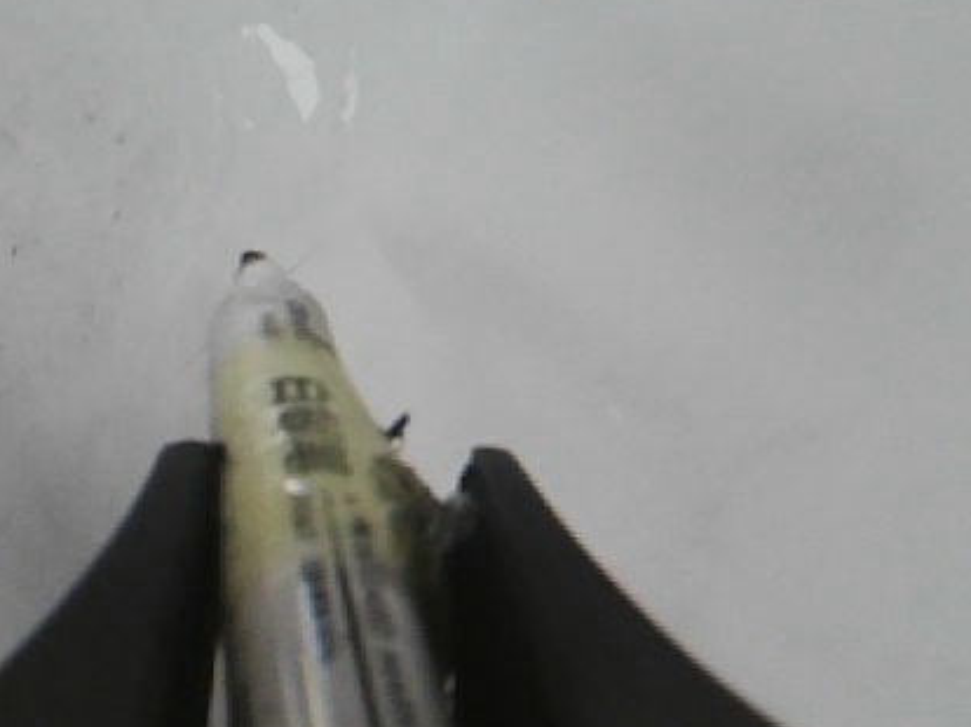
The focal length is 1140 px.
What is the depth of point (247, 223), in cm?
22.6
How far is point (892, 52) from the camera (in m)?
0.184
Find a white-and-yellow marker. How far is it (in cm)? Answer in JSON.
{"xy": [338, 695], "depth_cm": 7.5}
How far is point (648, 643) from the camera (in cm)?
7.9
